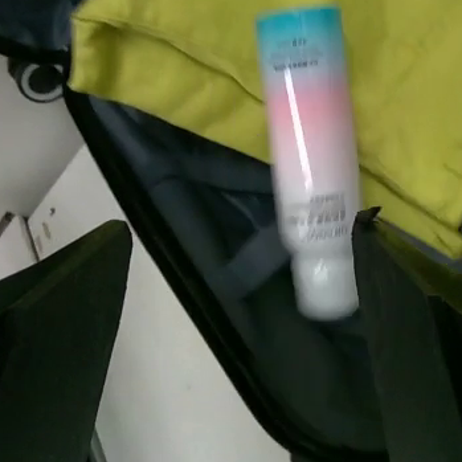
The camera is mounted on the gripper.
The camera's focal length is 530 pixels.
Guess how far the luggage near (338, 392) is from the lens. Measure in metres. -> 0.244
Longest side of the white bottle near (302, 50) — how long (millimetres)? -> 169
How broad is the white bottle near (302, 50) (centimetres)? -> 4.6
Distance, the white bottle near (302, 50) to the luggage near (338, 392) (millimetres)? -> 170
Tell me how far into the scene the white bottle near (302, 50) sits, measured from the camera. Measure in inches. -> 10.8
